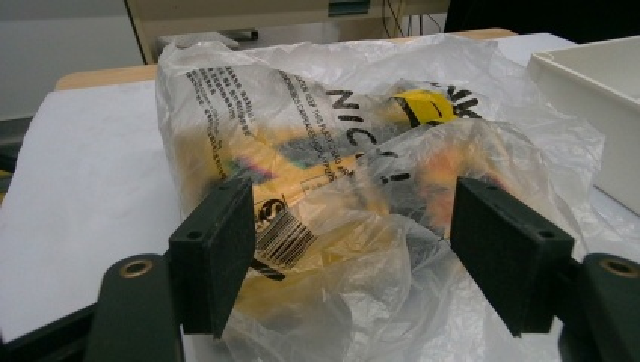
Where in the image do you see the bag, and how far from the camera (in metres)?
[340, 151], 0.168 metres

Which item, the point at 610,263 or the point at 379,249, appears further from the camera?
the point at 379,249

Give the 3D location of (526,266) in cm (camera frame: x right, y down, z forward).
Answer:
(4.4, 1.8, 6.9)

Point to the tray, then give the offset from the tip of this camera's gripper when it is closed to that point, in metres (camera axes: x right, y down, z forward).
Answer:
(596, 91), offset (0.215, -0.081, 0.150)

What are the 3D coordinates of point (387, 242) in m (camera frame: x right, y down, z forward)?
(0.030, 0.027, 0.145)

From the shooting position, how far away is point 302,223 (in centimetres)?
14.4

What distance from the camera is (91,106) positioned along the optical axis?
34.6 centimetres

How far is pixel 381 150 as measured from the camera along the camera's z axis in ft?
0.540

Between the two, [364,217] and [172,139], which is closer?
[364,217]

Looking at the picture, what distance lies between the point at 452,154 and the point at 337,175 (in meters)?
0.061

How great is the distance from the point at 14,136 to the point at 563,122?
164.5 cm

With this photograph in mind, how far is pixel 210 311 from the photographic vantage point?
70mm

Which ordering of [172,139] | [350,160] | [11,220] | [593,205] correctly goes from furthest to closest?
[593,205], [11,220], [172,139], [350,160]

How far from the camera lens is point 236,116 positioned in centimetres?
18.3

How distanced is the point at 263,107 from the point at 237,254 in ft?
0.378

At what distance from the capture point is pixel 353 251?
142 millimetres

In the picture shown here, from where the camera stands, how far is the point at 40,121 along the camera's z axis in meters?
0.321

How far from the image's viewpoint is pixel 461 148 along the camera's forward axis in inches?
6.71
